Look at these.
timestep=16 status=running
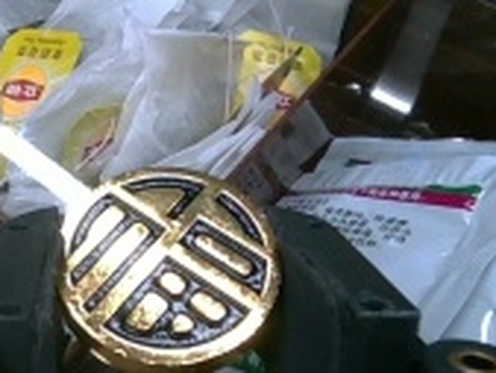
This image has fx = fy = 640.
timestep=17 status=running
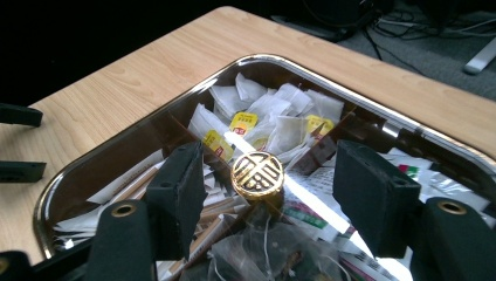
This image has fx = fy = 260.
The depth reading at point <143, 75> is 378 mm.
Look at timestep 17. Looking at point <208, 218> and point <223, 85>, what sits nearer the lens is point <208, 218>.
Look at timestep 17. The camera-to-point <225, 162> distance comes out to 204 mm.
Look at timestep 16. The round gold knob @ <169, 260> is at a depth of 88 mm.
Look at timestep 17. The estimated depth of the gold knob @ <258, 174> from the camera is 155 mm.
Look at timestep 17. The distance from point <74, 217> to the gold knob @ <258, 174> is 153 mm.
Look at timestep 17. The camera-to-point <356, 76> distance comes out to 331 mm.
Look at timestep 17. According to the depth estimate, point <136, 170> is 214 mm from the camera.
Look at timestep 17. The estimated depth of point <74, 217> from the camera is 197 mm.
